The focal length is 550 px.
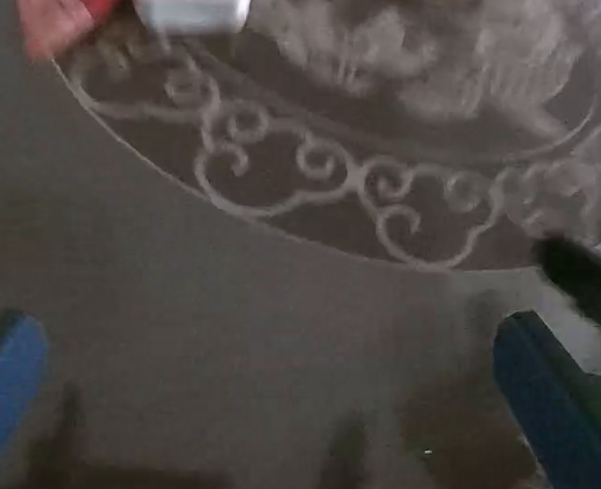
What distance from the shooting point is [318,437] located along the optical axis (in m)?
0.15

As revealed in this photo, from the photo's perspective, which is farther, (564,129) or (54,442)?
(564,129)

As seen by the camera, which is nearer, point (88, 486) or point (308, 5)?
point (88, 486)

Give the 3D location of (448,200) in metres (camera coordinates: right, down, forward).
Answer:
(0.057, -0.016, 0.207)

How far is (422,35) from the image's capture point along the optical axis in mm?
249

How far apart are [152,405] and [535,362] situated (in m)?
0.10

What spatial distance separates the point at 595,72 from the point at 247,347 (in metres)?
0.25

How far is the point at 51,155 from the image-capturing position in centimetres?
17.4

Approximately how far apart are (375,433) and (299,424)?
0.076 ft

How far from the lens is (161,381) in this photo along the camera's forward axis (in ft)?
0.50

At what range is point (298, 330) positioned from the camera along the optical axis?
169 millimetres

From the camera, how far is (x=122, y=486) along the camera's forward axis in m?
0.14

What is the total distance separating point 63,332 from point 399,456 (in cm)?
10.5

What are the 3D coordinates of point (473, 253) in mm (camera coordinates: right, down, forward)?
(64, 4, 197)

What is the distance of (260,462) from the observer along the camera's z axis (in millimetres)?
147

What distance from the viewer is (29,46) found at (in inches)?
7.50

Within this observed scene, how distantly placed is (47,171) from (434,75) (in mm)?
170

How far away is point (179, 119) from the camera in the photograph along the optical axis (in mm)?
194

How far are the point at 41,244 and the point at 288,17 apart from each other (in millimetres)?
146

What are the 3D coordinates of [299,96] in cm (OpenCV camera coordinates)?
(0.0, -5.8, 21.2)
